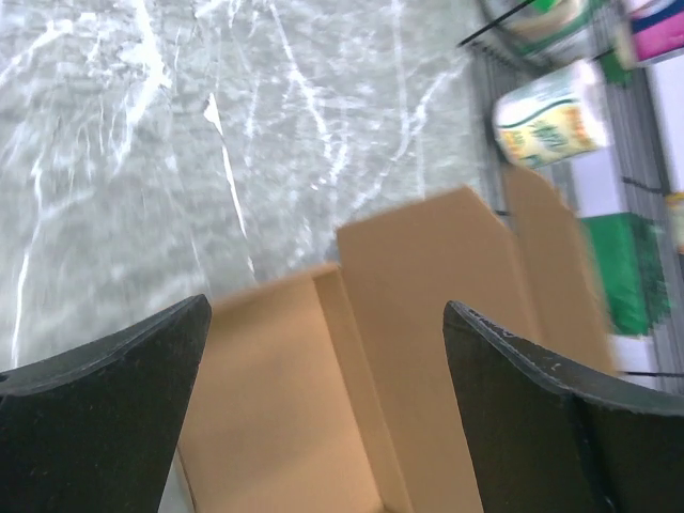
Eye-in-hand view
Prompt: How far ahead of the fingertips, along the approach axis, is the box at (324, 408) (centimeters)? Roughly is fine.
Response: About 3 centimeters.

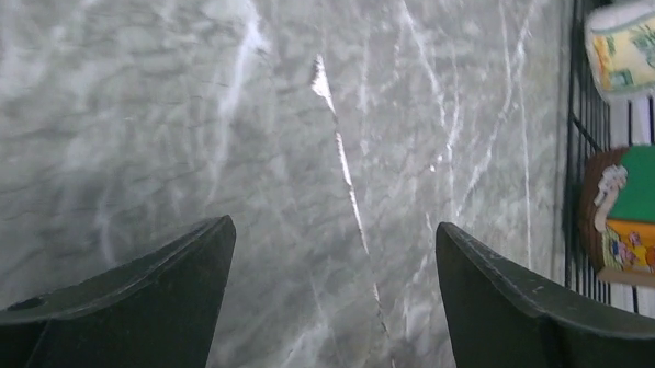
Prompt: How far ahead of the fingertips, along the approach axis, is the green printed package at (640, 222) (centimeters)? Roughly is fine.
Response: About 10 centimeters.

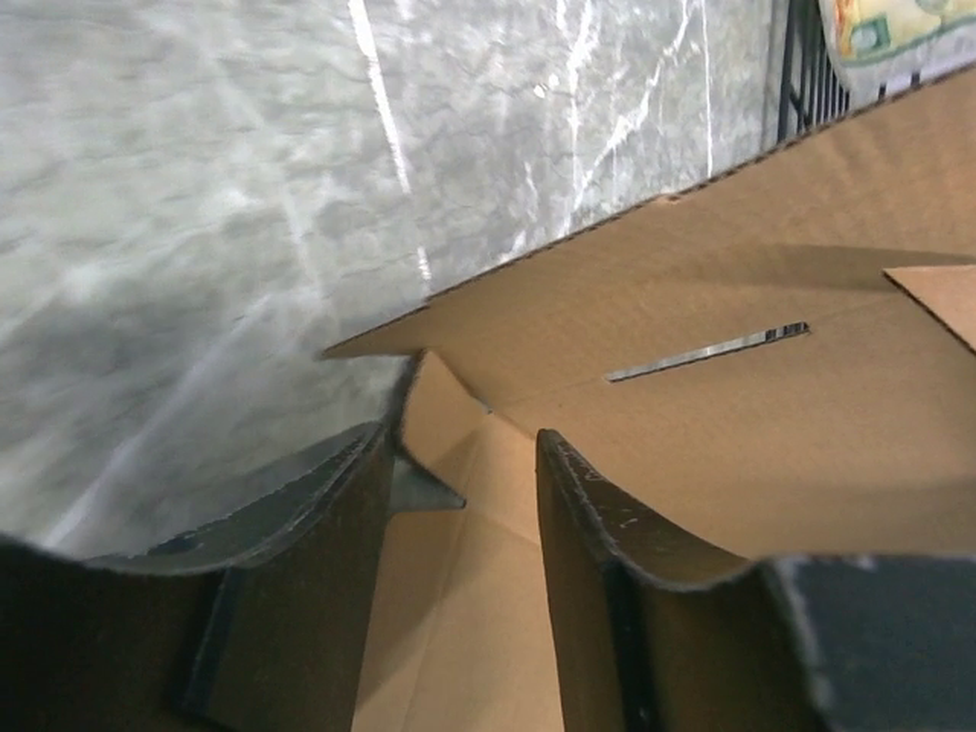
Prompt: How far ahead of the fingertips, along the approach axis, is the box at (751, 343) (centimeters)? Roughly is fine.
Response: About 1 centimeter.

